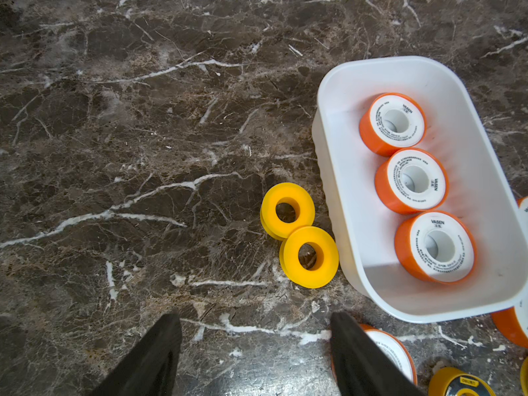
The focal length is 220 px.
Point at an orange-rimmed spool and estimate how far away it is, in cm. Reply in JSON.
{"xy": [393, 120], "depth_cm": 28.0}
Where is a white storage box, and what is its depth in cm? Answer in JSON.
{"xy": [479, 201], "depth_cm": 23.0}
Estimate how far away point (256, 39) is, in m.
0.329
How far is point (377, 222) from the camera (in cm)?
26.0
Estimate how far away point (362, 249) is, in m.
0.253
